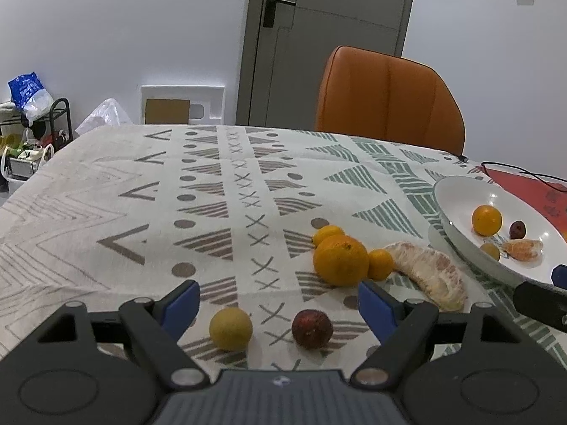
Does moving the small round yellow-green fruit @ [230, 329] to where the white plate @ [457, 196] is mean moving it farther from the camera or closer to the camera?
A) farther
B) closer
A) farther
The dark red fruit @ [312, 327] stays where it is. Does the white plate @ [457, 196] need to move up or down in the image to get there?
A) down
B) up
A) down
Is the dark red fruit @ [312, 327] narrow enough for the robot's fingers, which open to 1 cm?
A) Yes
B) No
B) No
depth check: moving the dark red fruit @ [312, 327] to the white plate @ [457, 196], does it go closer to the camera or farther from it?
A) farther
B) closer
A) farther
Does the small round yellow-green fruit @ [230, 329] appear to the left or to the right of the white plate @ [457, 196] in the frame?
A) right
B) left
B) left
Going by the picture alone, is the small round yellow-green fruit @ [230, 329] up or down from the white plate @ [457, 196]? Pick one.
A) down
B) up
A) down
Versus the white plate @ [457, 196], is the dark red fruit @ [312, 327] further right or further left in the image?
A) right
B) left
B) left
